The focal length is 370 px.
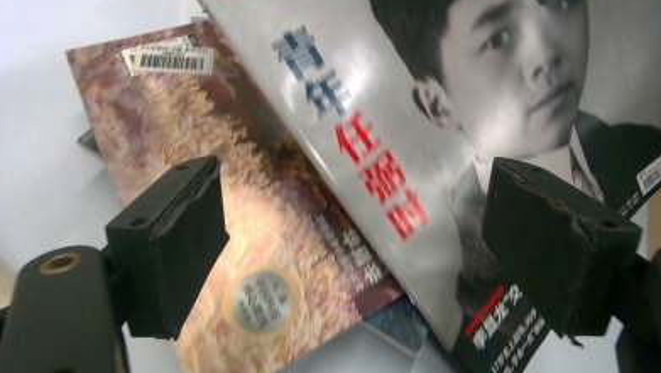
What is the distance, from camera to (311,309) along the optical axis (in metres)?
0.149

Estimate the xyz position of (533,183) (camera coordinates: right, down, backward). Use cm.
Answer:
(5.1, -0.1, -9.1)

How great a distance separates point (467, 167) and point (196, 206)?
12.6cm

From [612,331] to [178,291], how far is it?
0.232m

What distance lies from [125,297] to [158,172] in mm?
105

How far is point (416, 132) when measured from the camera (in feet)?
0.525

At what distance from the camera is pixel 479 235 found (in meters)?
0.169

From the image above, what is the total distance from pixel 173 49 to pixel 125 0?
0.311 ft

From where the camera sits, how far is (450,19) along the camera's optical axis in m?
0.162

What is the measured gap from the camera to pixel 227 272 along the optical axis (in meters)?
0.151

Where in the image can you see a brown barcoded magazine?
[252,227]

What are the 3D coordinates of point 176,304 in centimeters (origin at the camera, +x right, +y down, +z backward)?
(-3.3, 2.6, -7.9)

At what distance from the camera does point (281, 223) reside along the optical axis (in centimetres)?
16.4

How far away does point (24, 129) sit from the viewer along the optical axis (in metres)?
0.197

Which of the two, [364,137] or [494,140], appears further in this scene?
[494,140]

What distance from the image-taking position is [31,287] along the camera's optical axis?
6.3cm

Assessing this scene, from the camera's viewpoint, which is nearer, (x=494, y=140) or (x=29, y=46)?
(x=494, y=140)

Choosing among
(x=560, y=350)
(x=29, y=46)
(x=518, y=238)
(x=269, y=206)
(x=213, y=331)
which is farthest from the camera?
(x=29, y=46)
